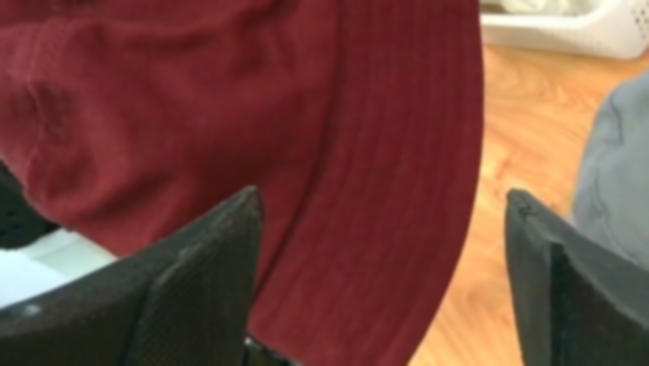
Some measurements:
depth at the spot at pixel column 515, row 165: 24.7 inches
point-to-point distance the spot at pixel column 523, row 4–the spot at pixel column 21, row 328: 24.5 inches
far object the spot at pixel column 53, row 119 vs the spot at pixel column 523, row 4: the spot at pixel column 523, row 4
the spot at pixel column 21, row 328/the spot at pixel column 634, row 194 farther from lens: the spot at pixel column 634, row 194
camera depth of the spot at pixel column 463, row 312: 22.9 inches
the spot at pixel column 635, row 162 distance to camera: 8.4 inches
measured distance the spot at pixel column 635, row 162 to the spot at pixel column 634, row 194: 0.5 inches
